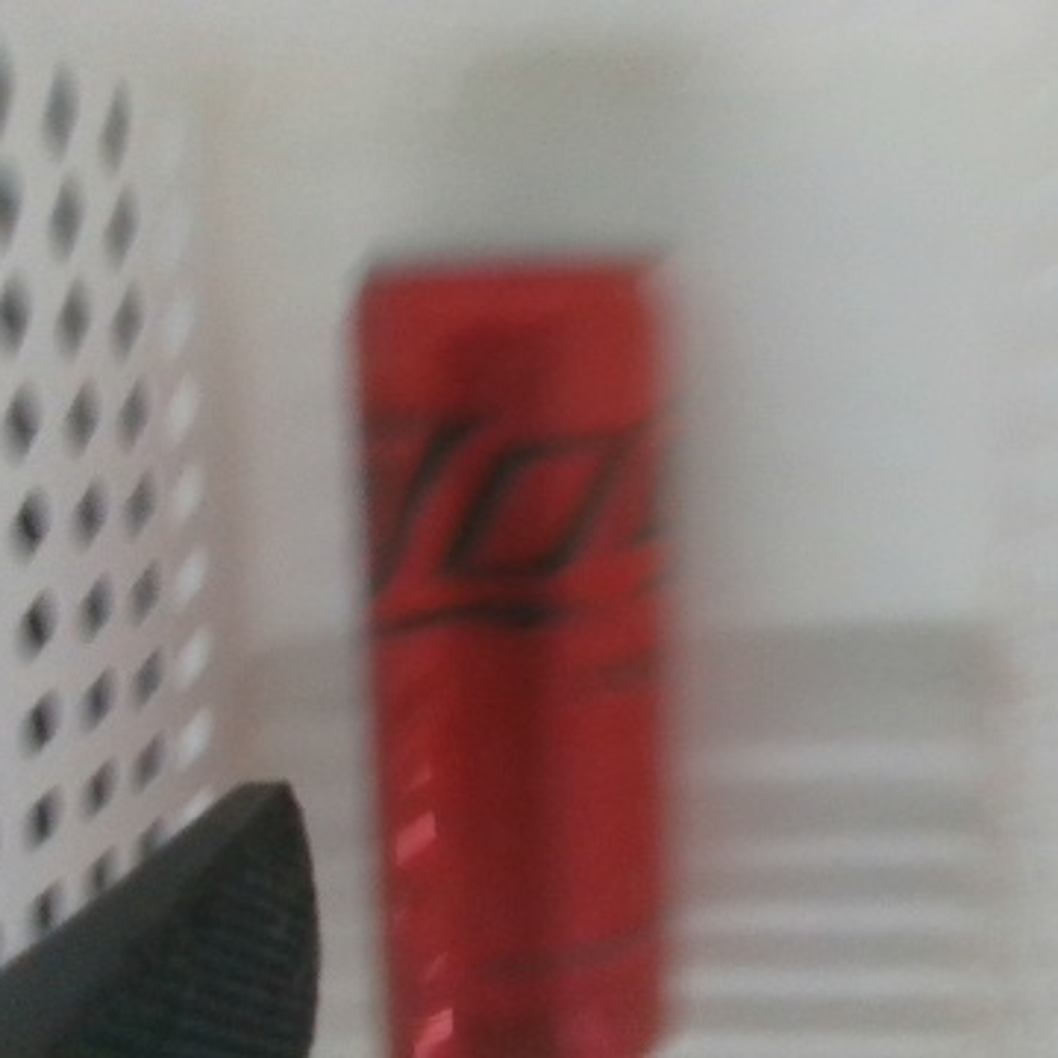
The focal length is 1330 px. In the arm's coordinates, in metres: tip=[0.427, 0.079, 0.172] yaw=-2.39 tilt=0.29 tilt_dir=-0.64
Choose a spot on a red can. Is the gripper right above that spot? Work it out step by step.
Red can: at (506, 636)
Where the gripper would land: (752, 644)
Error right in the picture ≈ -0.036 m
Error up in the picture ≈ 0.010 m
Picture right, in the arm's axes = (cos(yaw), sin(yaw)) = (cos(-2.39), sin(-2.39)) = (-0.731, -0.683)
Picture up, in the arm's axes = (-sin(yaw), cos(yaw)) = (0.683, -0.731)
Move = error right × picture right + error up × picture up = -0.036 × (-0.731, -0.683) + 0.010 × (0.683, -0.731) = (0.033, 0.017) m
Goal = tip + move = (0.427, 0.079) + (0.033, 0.017) = (0.460, 0.096) m
Distance to move = √(0.033² + 0.017²) = 0.037 m
Lined up (within 0.02 m)? 0.037 ≥ 0.02, so no
